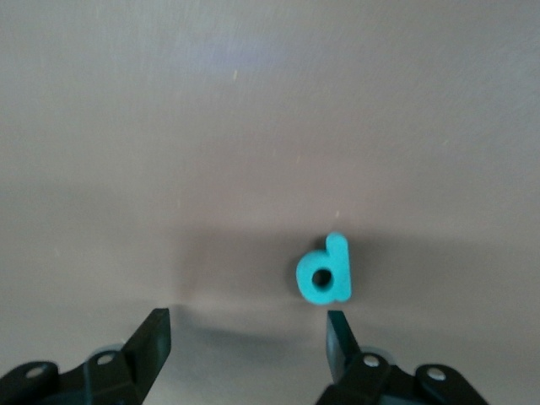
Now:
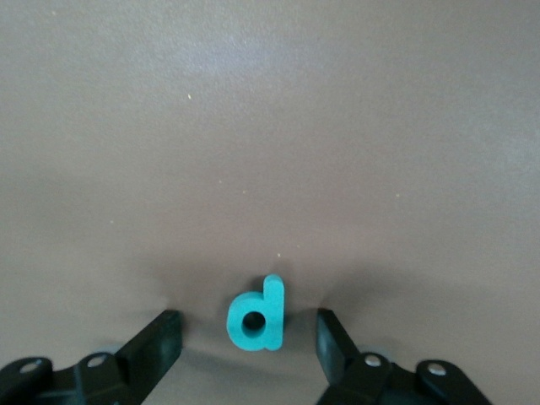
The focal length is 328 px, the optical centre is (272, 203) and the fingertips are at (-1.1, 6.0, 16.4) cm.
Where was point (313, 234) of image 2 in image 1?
[368, 189]
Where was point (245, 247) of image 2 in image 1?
[305, 210]
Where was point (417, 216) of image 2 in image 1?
[466, 160]
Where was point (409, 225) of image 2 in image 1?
[459, 170]
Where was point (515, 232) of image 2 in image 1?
out of view
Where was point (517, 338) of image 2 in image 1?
out of view
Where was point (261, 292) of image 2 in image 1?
[325, 250]
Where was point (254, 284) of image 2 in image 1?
[317, 244]
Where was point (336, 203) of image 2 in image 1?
[387, 157]
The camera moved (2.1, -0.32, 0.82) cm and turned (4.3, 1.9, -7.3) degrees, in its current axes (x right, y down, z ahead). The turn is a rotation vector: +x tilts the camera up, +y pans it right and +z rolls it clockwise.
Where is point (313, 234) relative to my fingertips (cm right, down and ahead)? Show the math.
Match in image 1: (368, 189)
Lens distortion: small
With the camera's turn undone = (368, 189) rotated by (-4.3, -1.9, 7.3) degrees = (356, 225)
Parallax in x = 356 - 313 = 43 px
Pixels from centre = 356 - 272 = 84 px
Depth = (focal length * move right - pixels from centre * move ahead) / parallax = (328 * 2.1 - 84 * 0.82) / 43 = (688.8 - 68.88) / 43 = 619.92 / 43 = 14.4 cm
Right of the camera = (x - centre x) * depth / focal length = (313 - 272) * 14.4 / 328 = 1.8 cm
Down from the camera = (y - centre y) * depth / focal length = (234 - 203) * 14.4 / 328 = 1.4 cm
Offset = (right, down, depth) - fingertips = (1.8, 1.4, 14.4) - (-1.1, 6.0, 16.4) = (2.9, -4.6, -2.0) cm
Would closing now pinch that exact spot? no
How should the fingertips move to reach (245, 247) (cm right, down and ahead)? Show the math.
Match in image 1: (305, 210)
Lens distortion: small
With the camera's turn undone = (305, 210) rotated by (-4.3, -1.9, 7.3) degrees = (291, 238)
Parallax in x = 291 - 245 = 46 px
Pixels from centre = 291 - 272 = 19 px
Depth = (focal length * move right - pixels from centre * move ahead) / parallax = (328 * 2.1 - 19 * 0.82) / 46 = (688.8 - 15.58) / 46 = 673.22 / 46 = 14.6 cm
Right of the camera = (x - centre x) * depth / focal length = (245 - 272) * 14.6 / 328 = -1.2 cm
Down from the camera = (y - centre y) * depth / focal length = (247 - 203) * 14.6 / 328 = 2.0 cm
Offset = (right, down, depth) - fingertips = (-1.2, 2.0, 14.6) - (-1.1, 6.0, 16.4) = (-0.1, -4.0, -1.8) cm
Would closing now pinch that exact spot? no
